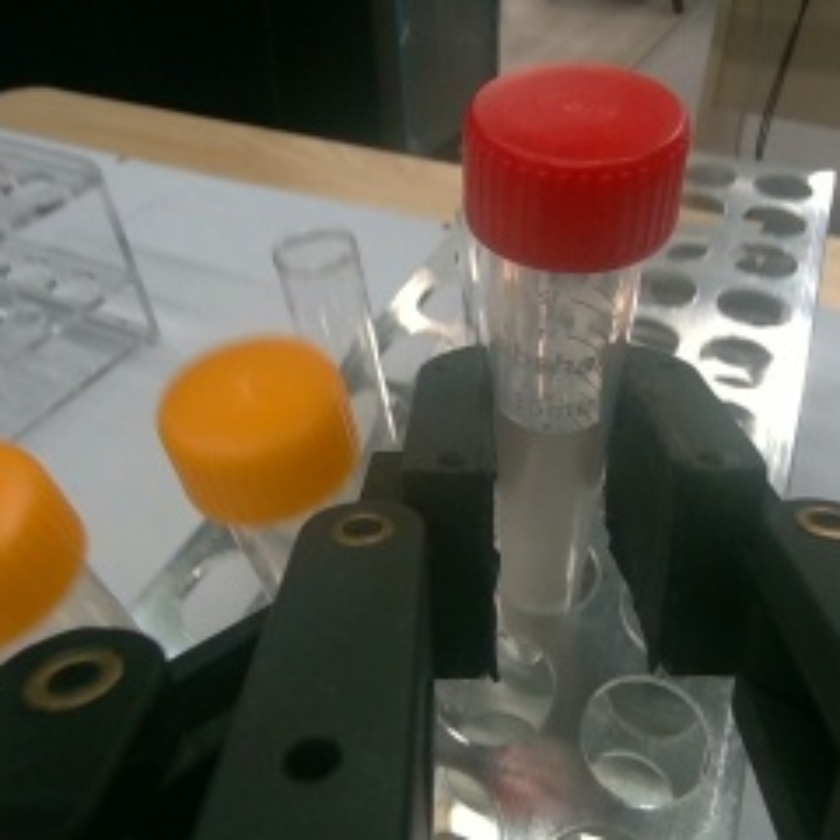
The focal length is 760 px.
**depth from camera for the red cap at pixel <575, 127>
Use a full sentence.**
The camera is separated from the red cap at pixel <575, 127> by 0.064 m.

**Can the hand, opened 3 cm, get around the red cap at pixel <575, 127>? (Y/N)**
Y

